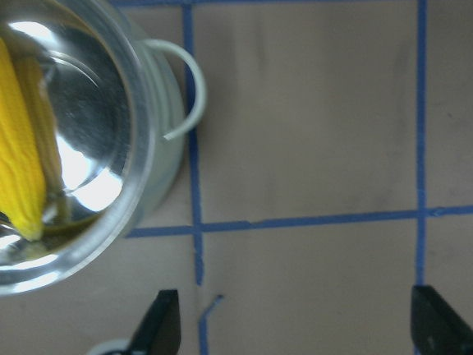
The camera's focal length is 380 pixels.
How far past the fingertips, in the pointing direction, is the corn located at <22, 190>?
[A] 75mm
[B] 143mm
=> B
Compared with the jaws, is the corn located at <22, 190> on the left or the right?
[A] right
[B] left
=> B
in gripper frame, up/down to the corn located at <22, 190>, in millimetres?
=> 18mm up.
